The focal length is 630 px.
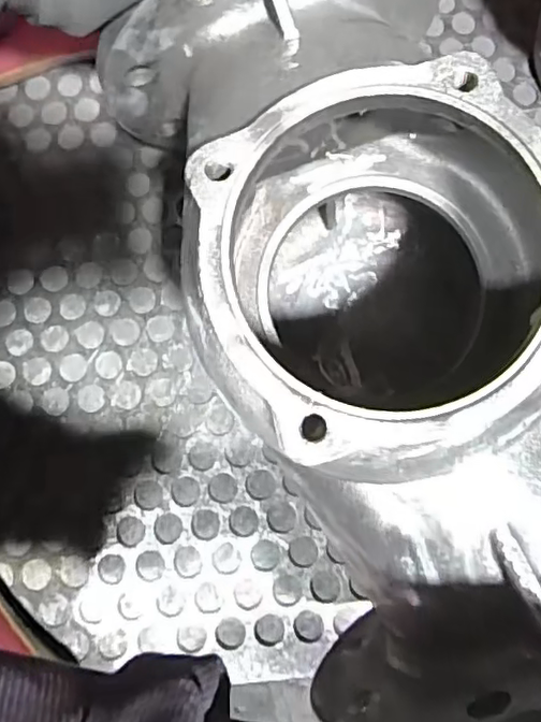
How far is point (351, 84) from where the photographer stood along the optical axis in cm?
26.0

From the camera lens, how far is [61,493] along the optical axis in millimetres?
491

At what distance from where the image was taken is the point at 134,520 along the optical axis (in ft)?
1.581

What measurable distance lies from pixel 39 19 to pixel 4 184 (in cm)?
24.5

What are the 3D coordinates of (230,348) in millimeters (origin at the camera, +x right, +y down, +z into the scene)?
(-16, -6, 260)

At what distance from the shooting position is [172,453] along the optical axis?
0.481 m

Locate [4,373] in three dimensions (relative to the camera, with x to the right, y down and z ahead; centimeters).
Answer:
(-19.8, 0.6, 50.1)

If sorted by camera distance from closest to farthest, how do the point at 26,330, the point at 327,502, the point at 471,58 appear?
the point at 471,58 < the point at 327,502 < the point at 26,330

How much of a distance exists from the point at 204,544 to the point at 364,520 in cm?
20.0

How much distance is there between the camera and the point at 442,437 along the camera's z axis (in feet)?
0.863

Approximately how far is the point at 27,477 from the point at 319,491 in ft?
0.882

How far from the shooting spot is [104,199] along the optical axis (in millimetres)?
494

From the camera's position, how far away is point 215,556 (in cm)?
47.2

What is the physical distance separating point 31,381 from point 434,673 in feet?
1.131

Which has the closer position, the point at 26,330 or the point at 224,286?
the point at 224,286

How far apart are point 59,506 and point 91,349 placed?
113 millimetres

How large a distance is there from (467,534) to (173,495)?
0.815ft

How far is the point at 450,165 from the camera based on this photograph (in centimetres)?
35.1

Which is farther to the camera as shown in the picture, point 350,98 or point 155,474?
point 155,474

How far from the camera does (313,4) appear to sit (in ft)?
1.016

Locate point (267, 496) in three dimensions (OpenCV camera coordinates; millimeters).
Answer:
(0, 94, 471)

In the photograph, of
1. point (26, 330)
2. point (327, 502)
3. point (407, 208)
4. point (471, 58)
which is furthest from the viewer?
point (26, 330)

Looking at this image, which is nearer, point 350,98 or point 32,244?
point 350,98
